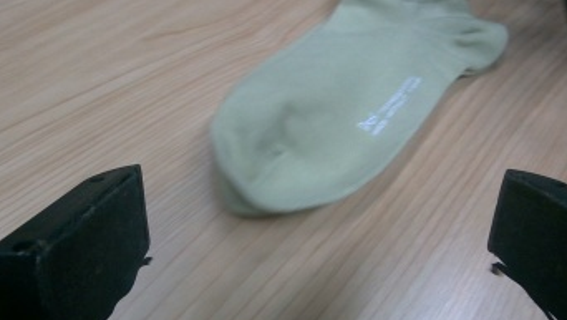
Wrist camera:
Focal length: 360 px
The point at (493, 271) lies at roughly 14.4cm from the camera.
Along the camera's viewing axis, the point at (113, 141) is 15.6cm out.
From the look of it, the pale green sock near (348, 110) is 17.2cm from the camera.
The point at (340, 189) has a depth from the camera of 15.7cm.
Of the point at (67, 103) and the point at (473, 82), the camera is farther from the point at (473, 82).
From where the picture was taken, the point at (360, 120) is about 17.1cm away.
